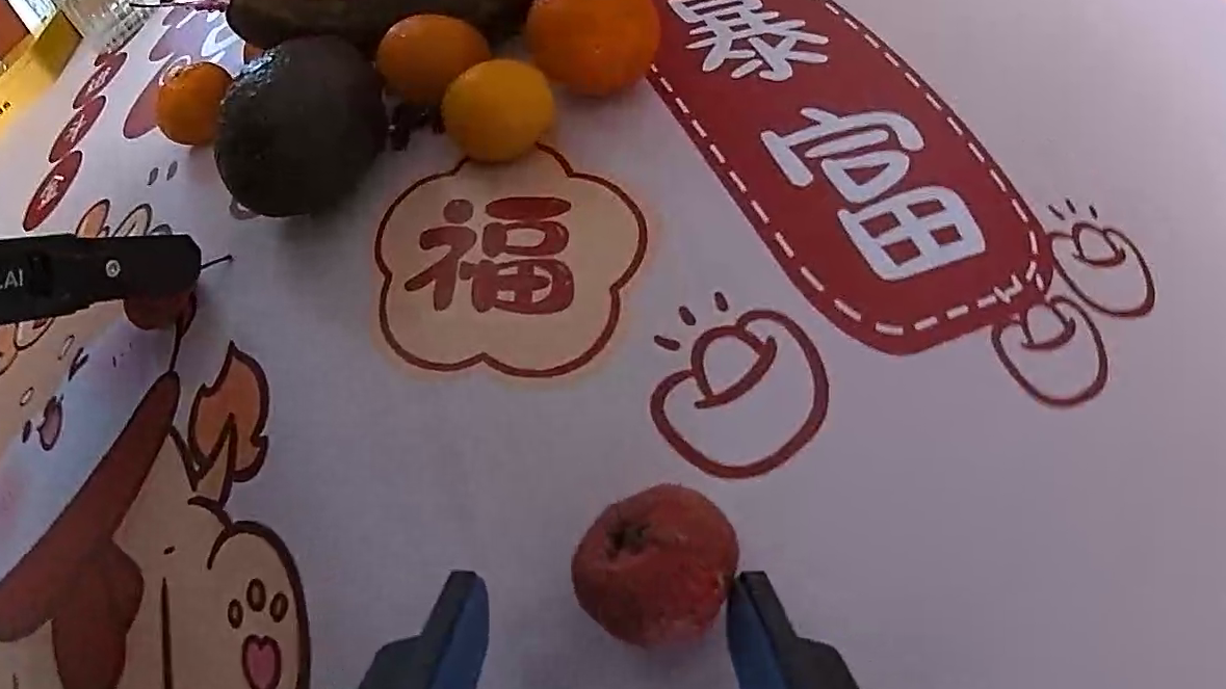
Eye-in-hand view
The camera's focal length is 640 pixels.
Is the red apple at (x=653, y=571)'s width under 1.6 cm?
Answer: No.
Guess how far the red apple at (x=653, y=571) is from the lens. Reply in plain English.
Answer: Roughly 10.9 cm from the viewpoint.
